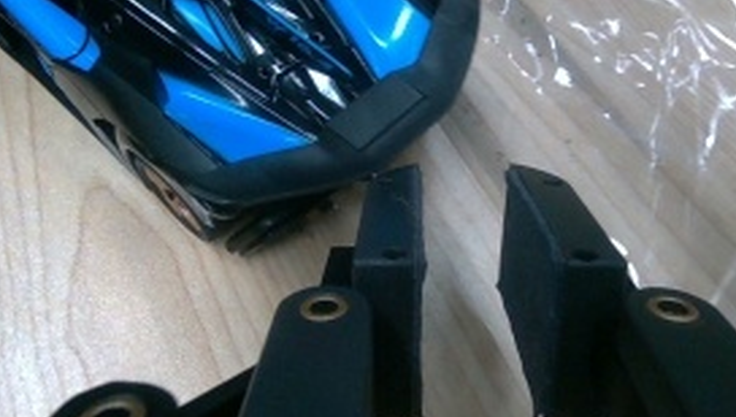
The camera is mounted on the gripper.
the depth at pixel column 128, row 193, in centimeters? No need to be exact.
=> 13 cm.
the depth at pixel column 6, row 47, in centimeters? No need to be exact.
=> 14 cm.
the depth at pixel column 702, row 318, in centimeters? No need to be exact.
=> 7 cm.
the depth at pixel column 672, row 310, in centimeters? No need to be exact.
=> 7 cm.
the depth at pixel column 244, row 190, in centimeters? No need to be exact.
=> 10 cm.
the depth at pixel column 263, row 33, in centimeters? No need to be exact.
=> 9 cm.
